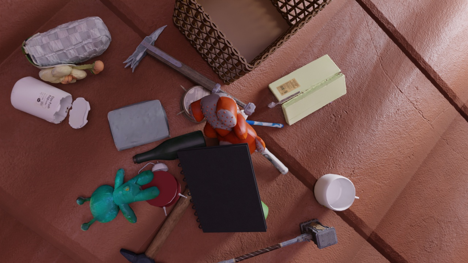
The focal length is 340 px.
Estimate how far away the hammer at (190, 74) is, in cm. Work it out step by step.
Edges: (124, 61), (255, 110)
Physical span across the view: about 33.2 cm
Span in the image = sqrt((255 - 124)^2 + (110 - 61)^2) = 140 px
Distance = focal length * physical span / span in the image = 340 * 33.2 / 140 = 80.6 cm
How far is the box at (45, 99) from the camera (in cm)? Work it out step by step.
Edges: (12, 88), (87, 118)
Physical span across the view: about 17.8 cm
Span in the image = sqrt((87 - 12)^2 + (118 - 88)^2) = 81 px
Distance = focal length * physical span / span in the image = 340 * 17.8 / 81 = 74.7 cm
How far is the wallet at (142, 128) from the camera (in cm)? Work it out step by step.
Edges: (110, 131), (166, 116)
Physical span across the view: about 13.8 cm
Span in the image = sqrt((166 - 110)^2 + (131 - 116)^2) = 58 px
Distance = focal length * physical span / span in the image = 340 * 13.8 / 58 = 80.9 cm
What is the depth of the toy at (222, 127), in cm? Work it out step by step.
Edges: (209, 94), (251, 153)
Physical span across the view: about 16.4 cm
Span in the image = sqrt((251 - 209)^2 + (153 - 94)^2) = 72 px
Distance = focal length * physical span / span in the image = 340 * 16.4 / 72 = 77.4 cm
